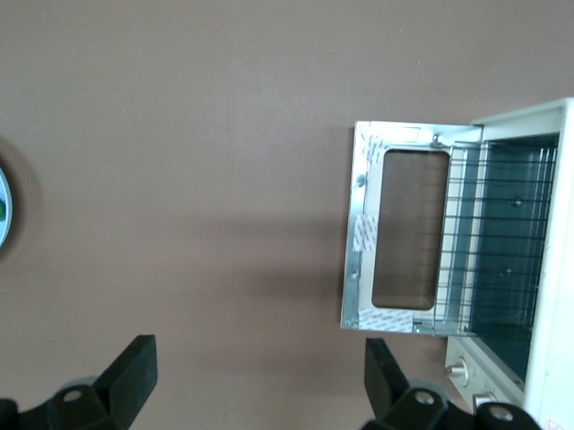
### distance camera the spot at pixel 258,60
Approximately 49.1 cm

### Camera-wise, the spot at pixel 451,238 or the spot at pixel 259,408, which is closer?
The spot at pixel 451,238

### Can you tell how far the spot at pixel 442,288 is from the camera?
Approximately 49.1 cm

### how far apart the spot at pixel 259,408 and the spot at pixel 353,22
Approximately 59.7 cm

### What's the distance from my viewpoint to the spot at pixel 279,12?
Approximately 48.2 cm

